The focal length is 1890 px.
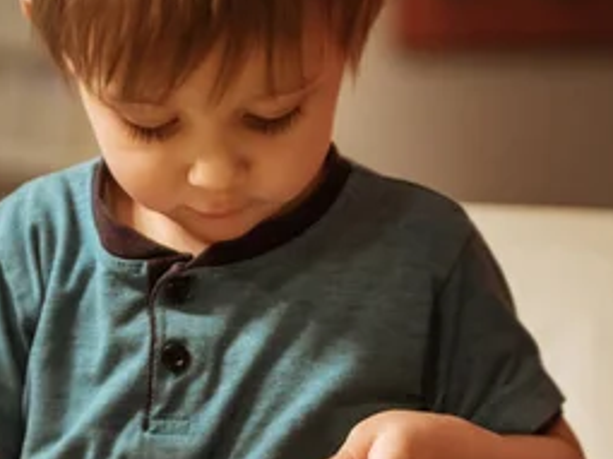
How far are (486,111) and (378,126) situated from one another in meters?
0.24

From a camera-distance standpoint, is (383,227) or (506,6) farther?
(506,6)

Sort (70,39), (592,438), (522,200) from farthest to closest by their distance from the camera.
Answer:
(522,200) → (592,438) → (70,39)

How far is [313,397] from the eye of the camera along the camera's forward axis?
89cm

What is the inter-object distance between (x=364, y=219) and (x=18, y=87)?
12.2 feet

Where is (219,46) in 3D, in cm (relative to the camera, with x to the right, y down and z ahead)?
(-4, -7, 78)

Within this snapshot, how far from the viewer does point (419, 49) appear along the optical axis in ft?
13.8

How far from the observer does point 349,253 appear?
0.91 meters

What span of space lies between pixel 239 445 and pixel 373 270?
106 millimetres

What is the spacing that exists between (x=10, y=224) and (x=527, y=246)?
0.50m

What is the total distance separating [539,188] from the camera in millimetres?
4077

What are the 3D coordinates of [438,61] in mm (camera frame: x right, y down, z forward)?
(288, -368, 4208)

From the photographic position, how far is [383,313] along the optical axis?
0.91 meters

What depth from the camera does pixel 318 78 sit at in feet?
2.66

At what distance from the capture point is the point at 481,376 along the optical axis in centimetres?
91

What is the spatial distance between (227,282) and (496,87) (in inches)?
131

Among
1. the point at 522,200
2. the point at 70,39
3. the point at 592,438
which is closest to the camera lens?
the point at 70,39

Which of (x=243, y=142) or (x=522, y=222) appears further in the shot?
(x=522, y=222)

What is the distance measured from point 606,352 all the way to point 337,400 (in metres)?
0.45

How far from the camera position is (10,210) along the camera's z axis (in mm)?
935

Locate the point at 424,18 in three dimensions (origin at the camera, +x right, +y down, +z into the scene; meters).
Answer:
(0.26, -0.46, 4.22)

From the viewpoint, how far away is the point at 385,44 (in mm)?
4240

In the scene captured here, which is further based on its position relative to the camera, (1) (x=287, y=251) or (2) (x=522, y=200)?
(2) (x=522, y=200)
